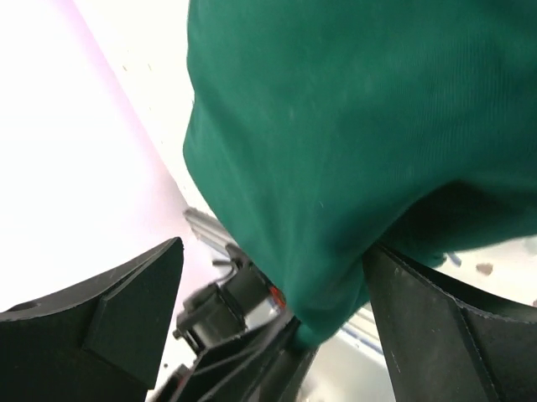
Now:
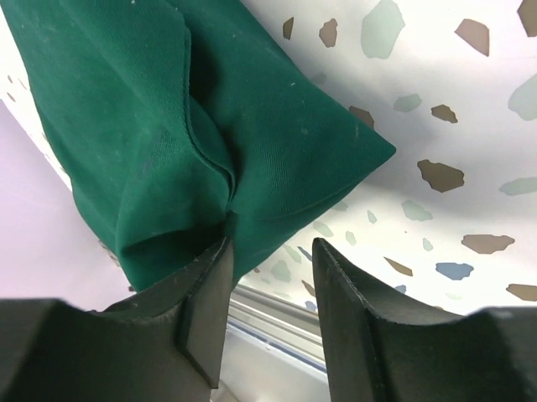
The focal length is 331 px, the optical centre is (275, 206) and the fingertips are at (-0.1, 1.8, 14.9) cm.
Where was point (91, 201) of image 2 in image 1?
[234, 162]
